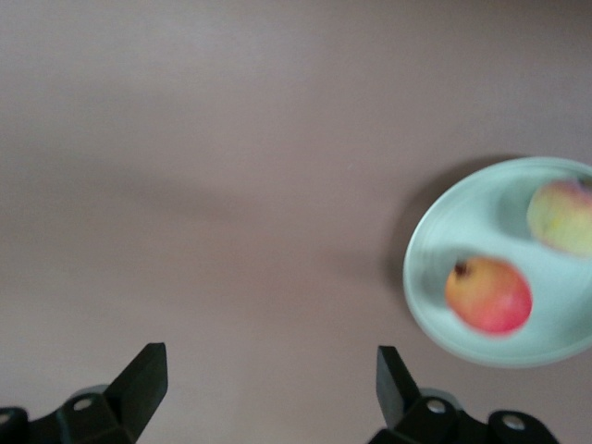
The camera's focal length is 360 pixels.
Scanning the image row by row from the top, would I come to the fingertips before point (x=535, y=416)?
Yes.
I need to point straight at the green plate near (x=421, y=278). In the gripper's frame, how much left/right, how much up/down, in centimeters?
To center the green plate near (x=421, y=278) on the tool axis, the gripper moves 14.9 cm to the right and 2.9 cm down.
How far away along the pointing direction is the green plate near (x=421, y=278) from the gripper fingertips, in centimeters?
Still 22.9 cm.
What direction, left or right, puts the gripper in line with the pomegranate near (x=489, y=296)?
It's right for the pomegranate near (x=489, y=296).
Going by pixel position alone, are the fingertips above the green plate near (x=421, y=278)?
No.
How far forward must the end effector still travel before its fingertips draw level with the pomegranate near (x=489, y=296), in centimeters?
16.5 cm more.
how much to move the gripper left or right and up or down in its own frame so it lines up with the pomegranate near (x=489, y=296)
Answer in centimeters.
It's 19.2 cm to the right and 2.8 cm down in the gripper's frame.
